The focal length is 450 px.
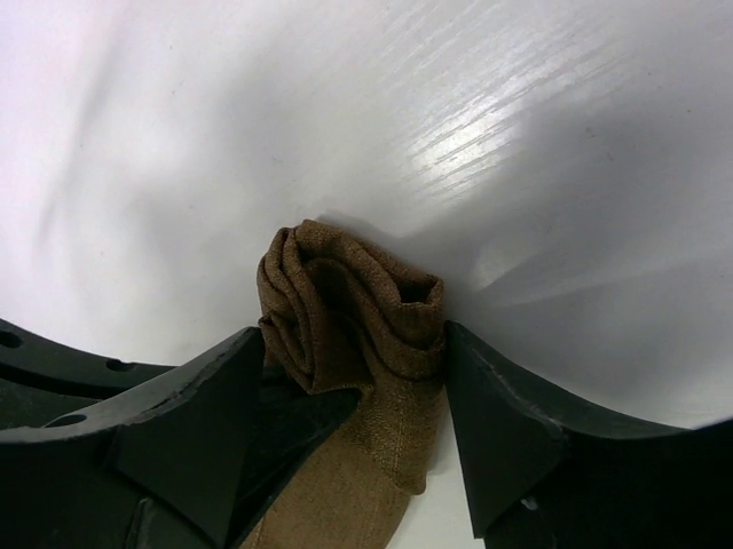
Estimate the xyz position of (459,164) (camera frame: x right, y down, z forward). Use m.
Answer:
(0.025, -0.031, 0.124)

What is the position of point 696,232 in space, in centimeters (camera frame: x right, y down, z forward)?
(7.3, -1.0, 9.9)

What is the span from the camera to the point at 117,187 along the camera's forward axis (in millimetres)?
232

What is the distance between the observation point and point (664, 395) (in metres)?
0.118

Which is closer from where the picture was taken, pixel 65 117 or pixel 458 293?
pixel 458 293

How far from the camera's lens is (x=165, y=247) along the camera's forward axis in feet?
0.752

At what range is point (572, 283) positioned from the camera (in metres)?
0.120

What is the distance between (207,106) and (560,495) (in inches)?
6.65

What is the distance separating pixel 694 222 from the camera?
0.099 metres

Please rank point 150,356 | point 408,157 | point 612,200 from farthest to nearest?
point 150,356, point 408,157, point 612,200

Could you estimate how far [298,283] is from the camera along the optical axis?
0.474ft

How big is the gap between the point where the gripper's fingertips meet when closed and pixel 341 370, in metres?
0.012

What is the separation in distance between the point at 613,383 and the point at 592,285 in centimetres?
3.0

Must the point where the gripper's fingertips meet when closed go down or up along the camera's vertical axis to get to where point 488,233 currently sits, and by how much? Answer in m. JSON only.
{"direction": "up", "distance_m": 0.032}

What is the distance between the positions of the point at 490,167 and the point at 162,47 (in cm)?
13.6

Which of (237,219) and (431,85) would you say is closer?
(431,85)

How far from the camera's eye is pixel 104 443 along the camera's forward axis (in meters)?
0.061

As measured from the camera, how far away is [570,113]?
10.4 cm

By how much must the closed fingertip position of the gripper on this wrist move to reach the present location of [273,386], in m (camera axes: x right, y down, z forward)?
(-0.027, 0.018, 0.005)

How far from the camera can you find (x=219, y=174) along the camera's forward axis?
18.2 cm

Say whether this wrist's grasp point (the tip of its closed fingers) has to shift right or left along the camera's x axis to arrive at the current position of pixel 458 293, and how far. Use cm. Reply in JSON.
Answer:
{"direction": "right", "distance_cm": 3.3}

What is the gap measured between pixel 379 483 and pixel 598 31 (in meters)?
0.159

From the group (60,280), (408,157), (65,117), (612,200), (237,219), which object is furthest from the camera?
(60,280)

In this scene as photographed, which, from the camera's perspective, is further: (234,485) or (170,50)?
(170,50)

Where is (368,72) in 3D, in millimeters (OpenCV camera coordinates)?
(0, -58, 128)

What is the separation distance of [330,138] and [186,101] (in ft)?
0.235

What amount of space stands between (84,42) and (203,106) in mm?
78
